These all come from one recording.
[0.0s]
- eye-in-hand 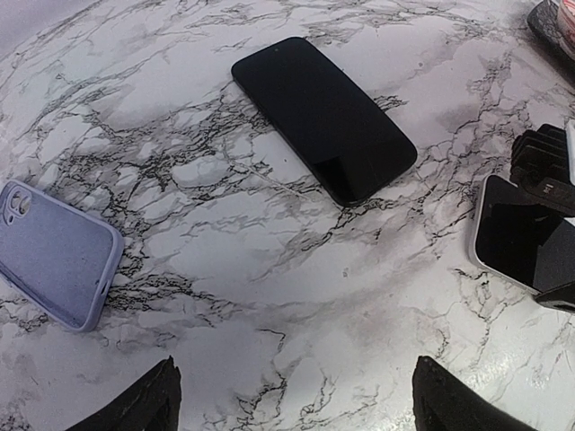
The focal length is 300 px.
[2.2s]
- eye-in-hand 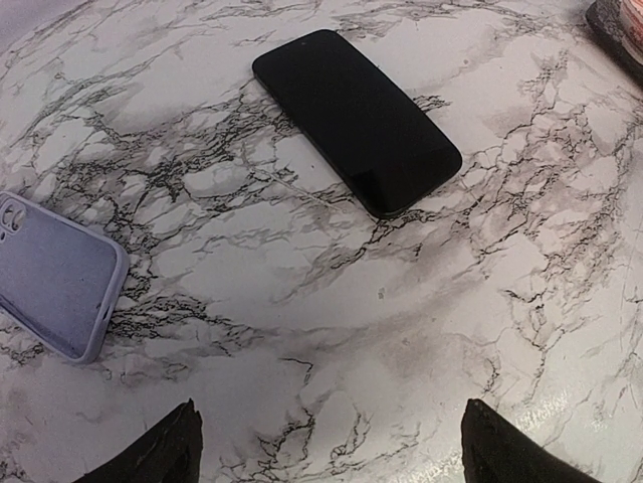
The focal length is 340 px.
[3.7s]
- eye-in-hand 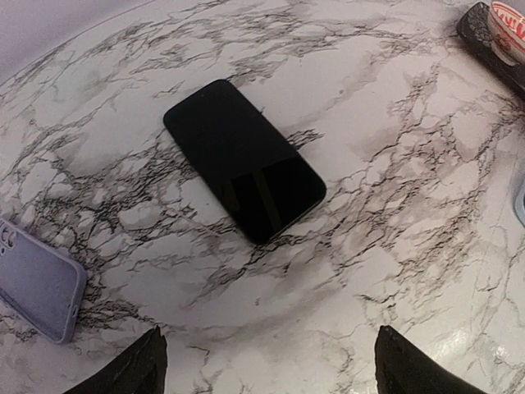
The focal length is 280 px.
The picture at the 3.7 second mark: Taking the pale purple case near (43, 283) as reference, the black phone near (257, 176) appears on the right side in the photo.
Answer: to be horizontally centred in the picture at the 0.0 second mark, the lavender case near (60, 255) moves right.
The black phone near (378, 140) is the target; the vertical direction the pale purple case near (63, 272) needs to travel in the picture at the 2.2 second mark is up.
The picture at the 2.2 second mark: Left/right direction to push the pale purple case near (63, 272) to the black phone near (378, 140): right.
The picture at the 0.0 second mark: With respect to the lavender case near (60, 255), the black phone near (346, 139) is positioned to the right in the frame.
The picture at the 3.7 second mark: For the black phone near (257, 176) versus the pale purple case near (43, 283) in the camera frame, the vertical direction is up.
